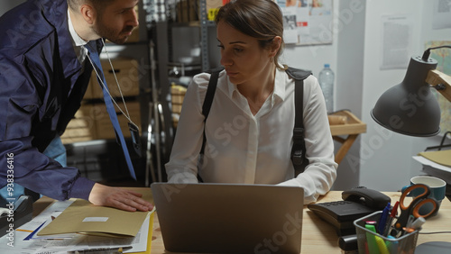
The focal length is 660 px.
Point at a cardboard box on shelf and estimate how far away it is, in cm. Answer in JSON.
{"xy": [123, 77], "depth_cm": 326.1}
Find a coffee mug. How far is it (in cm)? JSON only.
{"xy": [434, 191], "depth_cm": 152.3}
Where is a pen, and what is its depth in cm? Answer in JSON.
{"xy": [383, 219], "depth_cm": 131.7}
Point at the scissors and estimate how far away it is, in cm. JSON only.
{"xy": [415, 204], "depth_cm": 127.4}
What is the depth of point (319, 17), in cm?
293.6
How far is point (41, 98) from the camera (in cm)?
169.9
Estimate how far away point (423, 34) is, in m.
2.685
